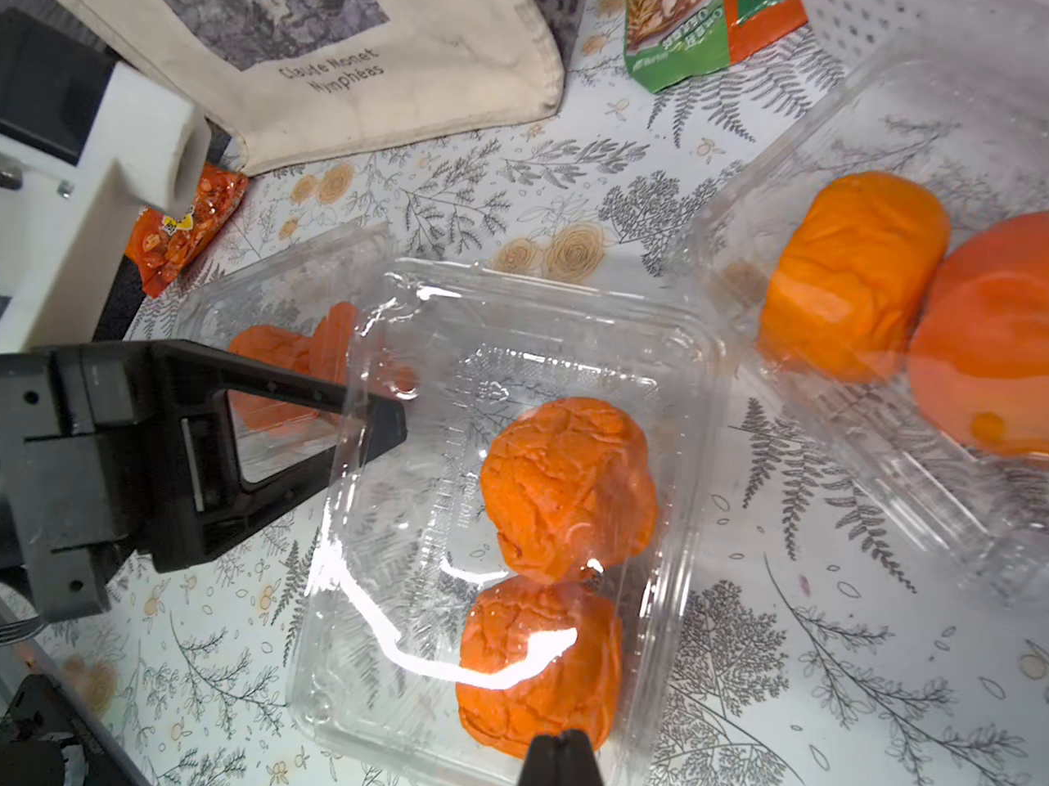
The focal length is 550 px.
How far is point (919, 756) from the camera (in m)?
0.194
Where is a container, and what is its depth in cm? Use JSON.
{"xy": [966, 114], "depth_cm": 26.1}
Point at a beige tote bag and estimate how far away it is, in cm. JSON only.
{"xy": [328, 56], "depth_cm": 40.1}
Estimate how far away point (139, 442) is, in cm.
16.0
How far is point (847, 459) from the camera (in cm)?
23.4
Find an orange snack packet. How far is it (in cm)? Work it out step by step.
Location: (164, 240)
Edge pixels: (138, 267), (228, 171)
Apparent span = sqrt((228 - 138)**2 + (267 - 171)**2) = 132 px
True span ~ 11.4 cm
Distance from the camera = focal length * true span / apparent span = 550 * 11.4 / 132 = 47.5 cm
